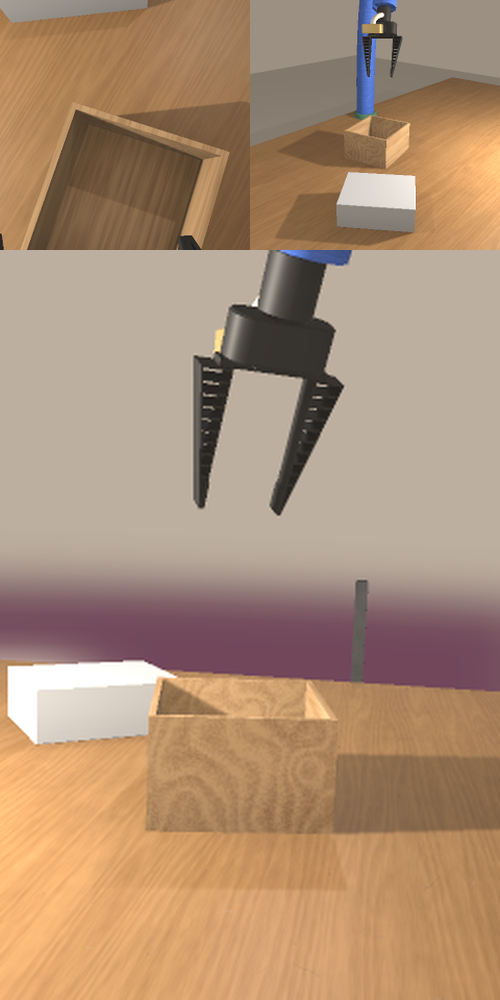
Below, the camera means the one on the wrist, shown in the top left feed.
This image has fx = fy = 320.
Prompt: Quick one: depth of the bin seen at [120, 216] (cm)?
Response: 35.2 cm

Prompt: Determine whether the spot at [150, 14] is located at a distance greater than 17 cm from the camera.
Response: Yes

Prompt: Is the spot at [71, 94] more than 60 cm from where the picture was taken?
Response: No

